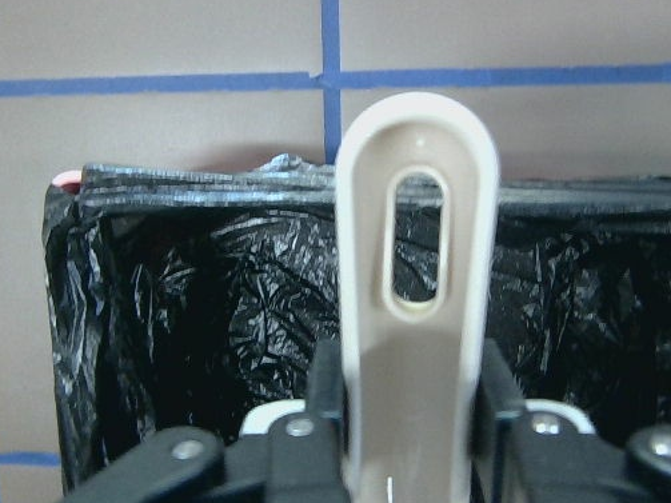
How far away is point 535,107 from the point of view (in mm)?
342

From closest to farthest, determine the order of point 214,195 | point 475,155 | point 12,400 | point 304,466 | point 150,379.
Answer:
point 304,466 < point 475,155 < point 214,195 < point 150,379 < point 12,400

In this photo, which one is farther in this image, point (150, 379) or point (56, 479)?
point (56, 479)

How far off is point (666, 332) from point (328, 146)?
20.3 centimetres

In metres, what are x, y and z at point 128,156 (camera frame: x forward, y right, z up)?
(0.383, -0.125, 0.058)

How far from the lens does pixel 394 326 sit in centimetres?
15.0

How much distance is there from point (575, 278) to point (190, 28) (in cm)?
25.4

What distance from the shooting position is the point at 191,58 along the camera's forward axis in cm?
36.6

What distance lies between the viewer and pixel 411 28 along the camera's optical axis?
13.42 inches

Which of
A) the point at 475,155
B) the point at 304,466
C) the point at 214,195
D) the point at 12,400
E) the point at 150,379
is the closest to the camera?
the point at 304,466

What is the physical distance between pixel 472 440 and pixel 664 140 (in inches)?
10.41

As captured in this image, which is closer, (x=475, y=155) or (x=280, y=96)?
(x=475, y=155)

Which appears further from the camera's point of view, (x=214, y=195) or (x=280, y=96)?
(x=280, y=96)

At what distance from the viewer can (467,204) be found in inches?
5.25

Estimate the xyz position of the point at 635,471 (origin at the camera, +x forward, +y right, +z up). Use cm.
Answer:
(10.3, 5.0, -3.7)

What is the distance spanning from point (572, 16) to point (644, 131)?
0.07 metres

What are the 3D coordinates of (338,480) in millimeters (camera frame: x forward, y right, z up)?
(86, 0, -31)

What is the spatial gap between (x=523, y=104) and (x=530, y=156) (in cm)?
2.9

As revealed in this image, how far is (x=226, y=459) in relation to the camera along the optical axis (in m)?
0.11

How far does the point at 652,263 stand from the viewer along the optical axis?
292 mm

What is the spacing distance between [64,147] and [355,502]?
1.021 feet

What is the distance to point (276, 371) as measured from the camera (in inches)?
13.17

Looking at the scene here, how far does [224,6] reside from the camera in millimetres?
356
